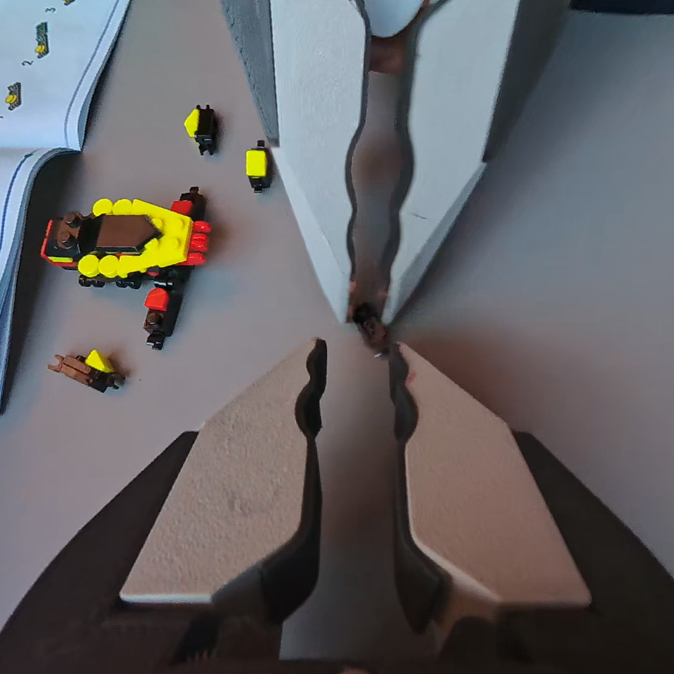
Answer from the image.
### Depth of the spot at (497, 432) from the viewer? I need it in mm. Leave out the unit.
91

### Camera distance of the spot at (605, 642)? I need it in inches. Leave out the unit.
2.1

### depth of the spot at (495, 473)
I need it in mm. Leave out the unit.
81

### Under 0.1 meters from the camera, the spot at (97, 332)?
No.

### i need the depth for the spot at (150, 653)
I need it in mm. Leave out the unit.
54

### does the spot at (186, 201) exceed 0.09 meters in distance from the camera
Yes.

